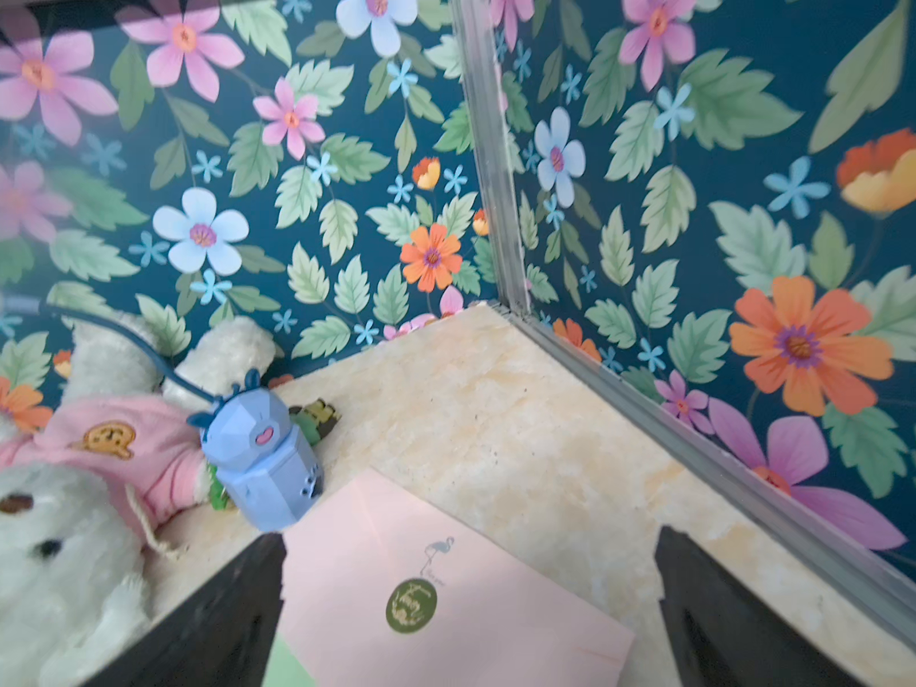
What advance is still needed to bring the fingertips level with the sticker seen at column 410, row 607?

Around 75mm.

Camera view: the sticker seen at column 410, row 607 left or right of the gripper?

Left.

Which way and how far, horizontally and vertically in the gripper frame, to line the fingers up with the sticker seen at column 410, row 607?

30mm to the left, 150mm down.

